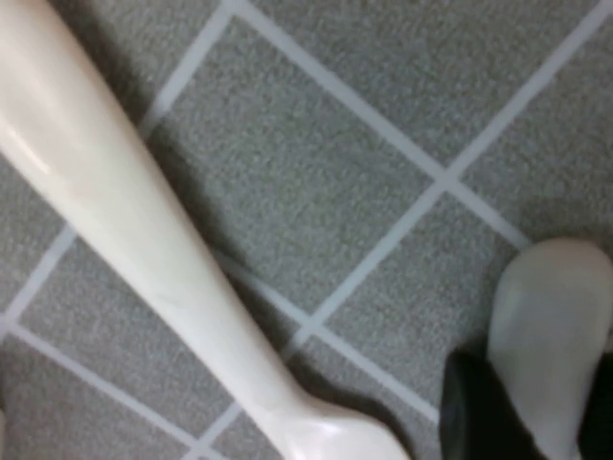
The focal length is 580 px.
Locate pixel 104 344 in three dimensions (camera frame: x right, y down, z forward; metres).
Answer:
(-0.042, 0.021, 0.122)

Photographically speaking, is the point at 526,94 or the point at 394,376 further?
the point at 394,376

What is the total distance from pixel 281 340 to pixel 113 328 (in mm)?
35

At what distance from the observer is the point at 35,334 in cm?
12.1

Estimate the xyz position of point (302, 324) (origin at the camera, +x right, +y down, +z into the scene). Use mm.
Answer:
(-1, 17, 118)

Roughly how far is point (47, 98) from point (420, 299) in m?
0.08

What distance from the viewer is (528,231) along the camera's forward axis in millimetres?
110

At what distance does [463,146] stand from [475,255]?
0.85 inches

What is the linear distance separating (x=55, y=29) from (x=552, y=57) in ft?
0.27

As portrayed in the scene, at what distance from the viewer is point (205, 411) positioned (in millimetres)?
129

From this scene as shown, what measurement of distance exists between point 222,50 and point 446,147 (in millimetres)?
43

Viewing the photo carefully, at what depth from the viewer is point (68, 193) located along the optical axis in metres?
0.10

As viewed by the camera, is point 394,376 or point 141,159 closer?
point 141,159

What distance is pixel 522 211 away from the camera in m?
0.11

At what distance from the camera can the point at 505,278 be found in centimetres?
10.9

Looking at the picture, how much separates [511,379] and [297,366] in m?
0.04

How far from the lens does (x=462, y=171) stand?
4.16 inches

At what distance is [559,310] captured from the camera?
0.342 feet

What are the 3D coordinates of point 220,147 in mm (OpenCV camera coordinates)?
(-15, -17, 105)

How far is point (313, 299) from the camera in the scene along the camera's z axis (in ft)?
0.39

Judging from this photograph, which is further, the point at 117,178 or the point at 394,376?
the point at 394,376
